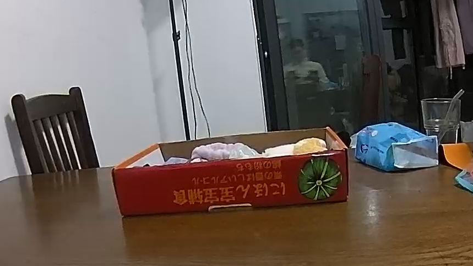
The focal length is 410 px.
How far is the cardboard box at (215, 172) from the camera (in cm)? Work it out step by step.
True size: about 31.9 cm
Edge pixels: (112, 180), (347, 164)
Size in pixels = sqrt((347 - 112)^2 + (180 - 164)^2) = 236 px
Distance = focal length * true size / size in pixels = 410 * 31.9 / 236 = 55.4 cm
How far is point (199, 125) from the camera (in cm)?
218.4
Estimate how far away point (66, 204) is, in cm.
69.4
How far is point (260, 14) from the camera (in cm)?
204.0
